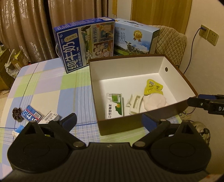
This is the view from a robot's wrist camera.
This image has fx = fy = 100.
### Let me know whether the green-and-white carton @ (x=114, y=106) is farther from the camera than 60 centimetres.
No.

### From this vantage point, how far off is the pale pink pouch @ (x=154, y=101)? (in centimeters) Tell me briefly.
Estimated at 34.4 centimetres.

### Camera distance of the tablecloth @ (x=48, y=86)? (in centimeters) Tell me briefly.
Estimated at 43.1 centimetres.

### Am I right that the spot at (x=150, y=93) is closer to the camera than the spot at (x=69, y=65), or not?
Yes.

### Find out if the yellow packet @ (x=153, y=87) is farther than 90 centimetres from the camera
No.

